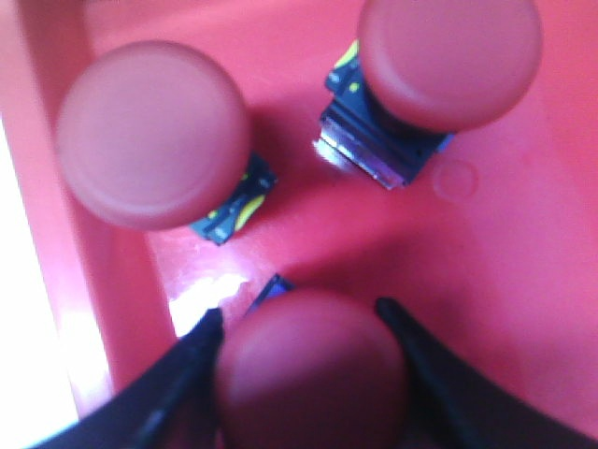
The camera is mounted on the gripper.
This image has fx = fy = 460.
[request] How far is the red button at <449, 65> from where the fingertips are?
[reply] 7.2 cm
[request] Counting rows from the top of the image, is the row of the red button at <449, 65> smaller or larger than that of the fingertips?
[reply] smaller
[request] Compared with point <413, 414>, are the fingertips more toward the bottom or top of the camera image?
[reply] top
